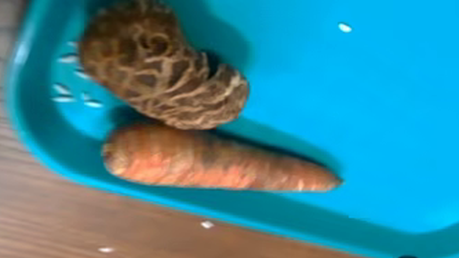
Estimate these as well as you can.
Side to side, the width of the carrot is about 22 millimetres.
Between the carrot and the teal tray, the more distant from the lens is the teal tray.
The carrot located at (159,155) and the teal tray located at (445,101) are 144 millimetres apart.
